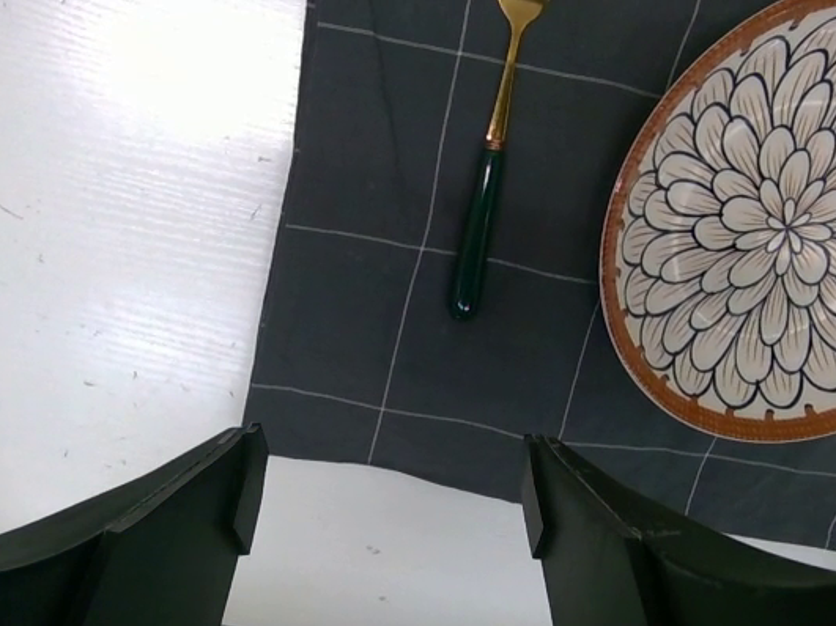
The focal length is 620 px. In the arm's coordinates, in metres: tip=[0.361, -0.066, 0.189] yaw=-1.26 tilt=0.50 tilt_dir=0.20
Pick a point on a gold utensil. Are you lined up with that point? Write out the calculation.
Gold utensil: at (465, 277)
Spot straight below the gripper: (383, 279)
Error right in the image ≈ 0.040 m
Error up in the image ≈ 0.002 m
Image right, in the arm's axes = (cos(yaw), sin(yaw)) = (cos(-1.26), sin(-1.26)) = (0.306, -0.952)
Image up, in the arm's axes = (-sin(yaw), cos(yaw)) = (0.952, 0.306)
Move = error right × image right + error up × image up = 0.040 × (0.306, -0.952) + 0.002 × (0.952, 0.306) = (0.014, -0.037) m
New position = tip + move = (0.361, -0.066) + (0.014, -0.037) = (0.375, -0.103) m
Distance to move = √(0.014² + (-0.037)²) = 0.040 m
Lined up (within 0.02 m)? 0.040 ≥ 0.02, so no
